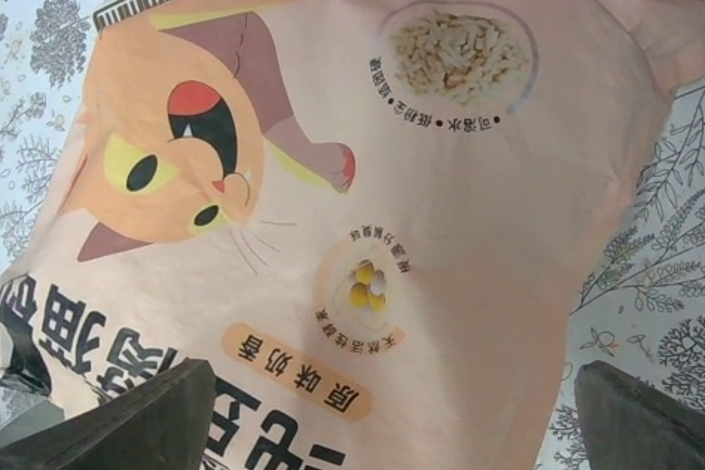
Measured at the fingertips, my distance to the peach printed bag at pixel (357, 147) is 3 inches.
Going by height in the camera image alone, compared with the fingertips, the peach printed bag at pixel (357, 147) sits higher.
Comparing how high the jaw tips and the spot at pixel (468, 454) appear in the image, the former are higher.
